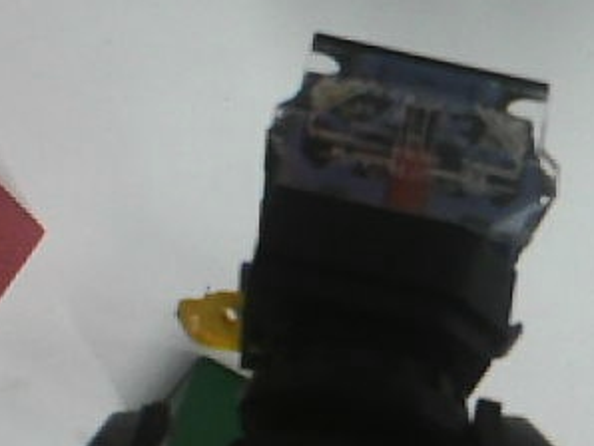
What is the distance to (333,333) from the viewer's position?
0.112 metres

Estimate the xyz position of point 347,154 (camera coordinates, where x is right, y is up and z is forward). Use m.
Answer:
(0.006, 0.008, 0.117)

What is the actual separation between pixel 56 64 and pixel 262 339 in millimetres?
126

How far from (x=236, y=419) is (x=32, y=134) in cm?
8.8

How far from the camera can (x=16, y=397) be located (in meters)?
0.312

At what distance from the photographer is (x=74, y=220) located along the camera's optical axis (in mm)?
251

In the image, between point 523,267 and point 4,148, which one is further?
point 4,148

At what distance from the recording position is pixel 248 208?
23.2cm

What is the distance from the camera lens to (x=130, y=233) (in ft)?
0.818

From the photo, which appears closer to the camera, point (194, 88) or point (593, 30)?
point (593, 30)

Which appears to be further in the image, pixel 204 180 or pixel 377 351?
pixel 204 180

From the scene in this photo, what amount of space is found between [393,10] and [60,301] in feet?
0.447

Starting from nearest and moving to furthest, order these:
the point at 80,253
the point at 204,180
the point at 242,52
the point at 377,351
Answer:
1. the point at 377,351
2. the point at 242,52
3. the point at 204,180
4. the point at 80,253

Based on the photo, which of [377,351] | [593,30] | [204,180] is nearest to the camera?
[377,351]

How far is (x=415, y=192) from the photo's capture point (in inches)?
4.51

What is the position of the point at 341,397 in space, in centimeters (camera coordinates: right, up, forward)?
(0.5, -1.9, 10.5)

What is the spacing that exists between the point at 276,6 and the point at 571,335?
0.102 m

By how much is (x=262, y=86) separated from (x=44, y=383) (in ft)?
0.466

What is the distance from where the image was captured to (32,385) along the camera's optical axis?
1.000ft

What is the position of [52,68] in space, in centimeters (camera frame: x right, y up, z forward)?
(-5.5, 3.4, 22.2)

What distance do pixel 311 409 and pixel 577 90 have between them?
4.15 inches

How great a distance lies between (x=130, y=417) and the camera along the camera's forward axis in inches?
4.67

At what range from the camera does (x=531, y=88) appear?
12.2cm
